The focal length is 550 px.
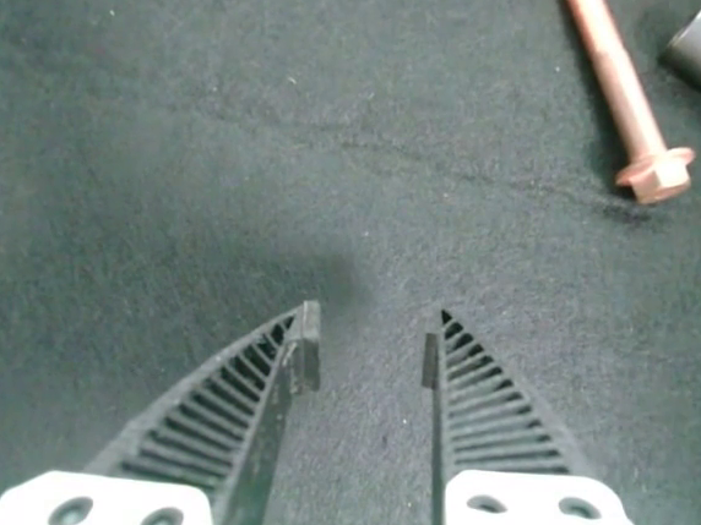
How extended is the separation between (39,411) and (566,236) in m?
0.16

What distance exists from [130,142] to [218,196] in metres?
0.03

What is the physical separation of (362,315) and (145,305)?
62 mm

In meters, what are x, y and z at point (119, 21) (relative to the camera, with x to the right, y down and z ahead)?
(-0.075, -0.079, 0.182)

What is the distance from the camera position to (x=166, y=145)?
172 mm

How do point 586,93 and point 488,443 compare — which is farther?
point 586,93

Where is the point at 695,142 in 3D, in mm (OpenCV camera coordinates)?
(105, -37, 168)

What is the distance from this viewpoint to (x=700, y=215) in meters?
0.16

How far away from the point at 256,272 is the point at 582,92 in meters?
0.12

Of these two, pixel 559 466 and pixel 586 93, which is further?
pixel 586 93

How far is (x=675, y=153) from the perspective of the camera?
0.15 meters

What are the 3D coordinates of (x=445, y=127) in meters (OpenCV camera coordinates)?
(0.029, -0.042, 0.171)

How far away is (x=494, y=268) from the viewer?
0.526 feet

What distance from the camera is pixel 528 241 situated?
16.2 centimetres

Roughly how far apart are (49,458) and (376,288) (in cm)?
10.0

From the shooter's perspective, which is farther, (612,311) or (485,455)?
(612,311)

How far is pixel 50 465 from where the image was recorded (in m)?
0.15

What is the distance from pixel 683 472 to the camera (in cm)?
14.6

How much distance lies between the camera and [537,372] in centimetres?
15.4

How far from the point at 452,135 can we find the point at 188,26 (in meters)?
0.09

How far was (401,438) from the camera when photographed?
0.15 m
